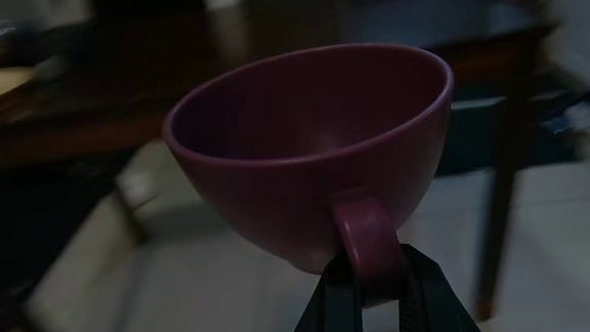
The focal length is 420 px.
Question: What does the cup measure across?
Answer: 0.080 m

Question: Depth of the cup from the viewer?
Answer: 0.170 m

